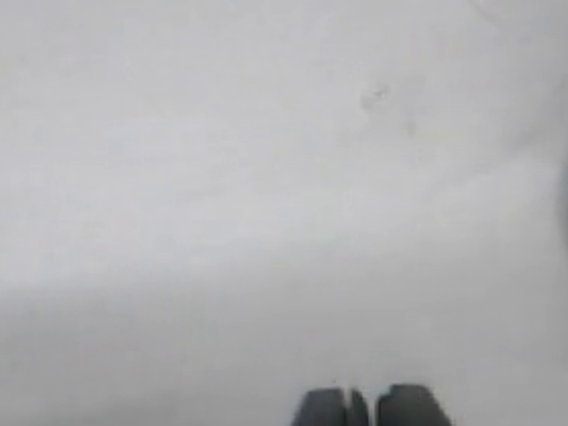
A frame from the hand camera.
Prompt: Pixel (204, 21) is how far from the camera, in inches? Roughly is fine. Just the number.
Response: 9

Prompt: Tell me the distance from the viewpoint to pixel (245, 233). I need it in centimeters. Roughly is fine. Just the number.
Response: 23

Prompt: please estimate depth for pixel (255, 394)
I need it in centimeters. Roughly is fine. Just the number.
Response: 23

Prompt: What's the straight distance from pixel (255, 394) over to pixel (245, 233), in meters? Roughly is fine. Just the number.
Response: 0.04

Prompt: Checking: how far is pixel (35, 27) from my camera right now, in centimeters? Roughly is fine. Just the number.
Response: 23

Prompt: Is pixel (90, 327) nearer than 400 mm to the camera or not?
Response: Yep.

